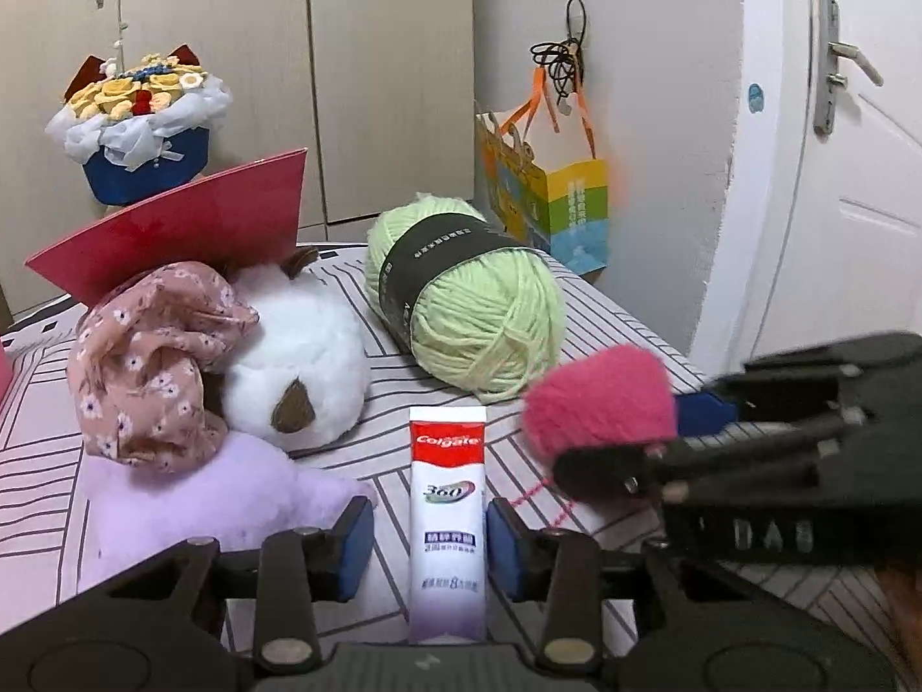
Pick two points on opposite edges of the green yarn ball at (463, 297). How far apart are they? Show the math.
True size ≈ 7.2 cm
Endpoints: (417, 364), (507, 235)
Size in pixels = √((507 - 417)² + (364 - 235)²) = 157 px
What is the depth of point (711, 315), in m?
0.543
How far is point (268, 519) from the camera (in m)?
0.140
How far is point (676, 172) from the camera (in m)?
0.504
